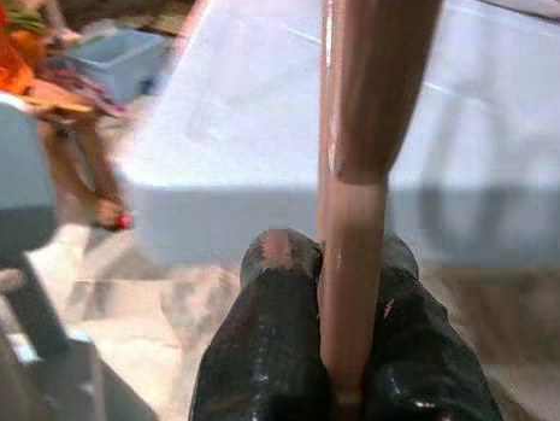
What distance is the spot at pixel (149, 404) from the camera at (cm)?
roughly 90.0cm

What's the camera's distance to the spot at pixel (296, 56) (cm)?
roughly 29.2cm

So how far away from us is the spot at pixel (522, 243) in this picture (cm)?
roughly 20.2cm

